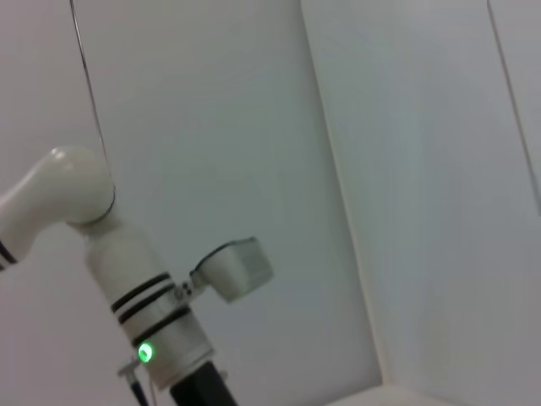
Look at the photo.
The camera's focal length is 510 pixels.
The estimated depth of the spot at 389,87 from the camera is 75.2 cm.
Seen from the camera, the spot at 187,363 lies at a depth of 40.6 cm.
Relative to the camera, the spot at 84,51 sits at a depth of 79.2 cm.
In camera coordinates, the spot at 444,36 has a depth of 64.0 cm.
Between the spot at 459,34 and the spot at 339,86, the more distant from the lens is the spot at 339,86.
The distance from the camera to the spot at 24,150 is 75.0 cm.
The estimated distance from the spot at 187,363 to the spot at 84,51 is 57.3 cm.
